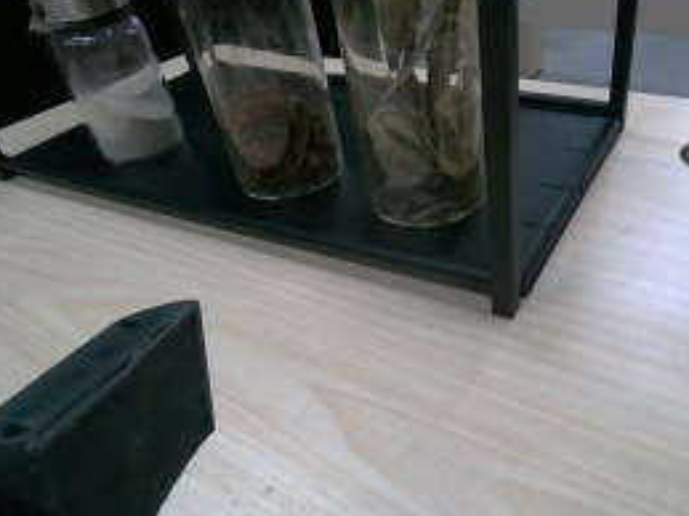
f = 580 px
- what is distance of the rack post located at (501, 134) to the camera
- about 0.196 meters
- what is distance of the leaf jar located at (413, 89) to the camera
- about 0.257 meters
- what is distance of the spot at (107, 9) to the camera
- about 0.369 meters
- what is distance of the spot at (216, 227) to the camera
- about 0.348 meters
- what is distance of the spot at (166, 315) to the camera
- about 0.088 meters
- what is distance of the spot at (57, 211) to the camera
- about 0.400 meters
